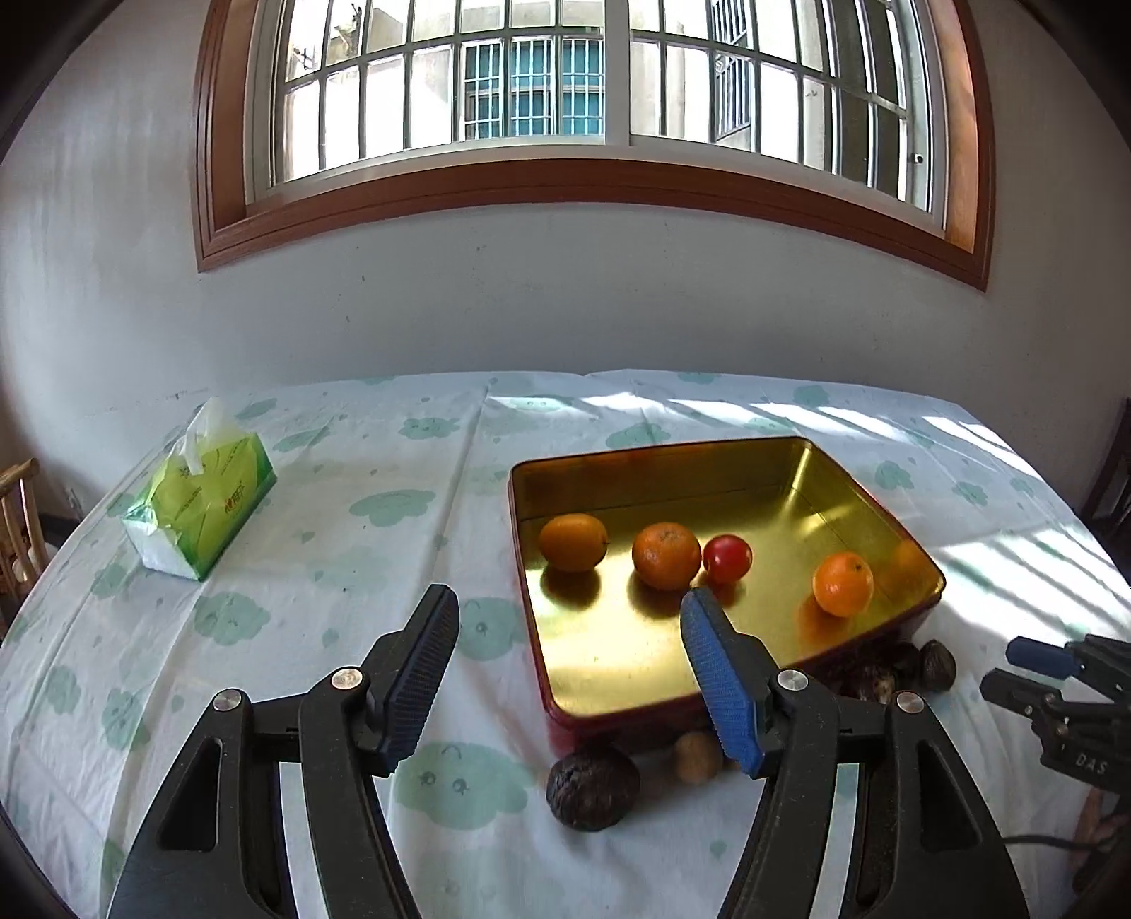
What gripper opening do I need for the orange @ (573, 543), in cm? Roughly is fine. Just about 4 cm.
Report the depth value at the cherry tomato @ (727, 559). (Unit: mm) 242 mm, roughly.
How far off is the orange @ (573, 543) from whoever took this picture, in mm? It's roughly 252 mm from the lens.
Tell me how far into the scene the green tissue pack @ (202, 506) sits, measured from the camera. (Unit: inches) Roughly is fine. Estimated at 10 in.
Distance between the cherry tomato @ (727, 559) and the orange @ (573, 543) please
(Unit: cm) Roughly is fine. My estimate is 9 cm.
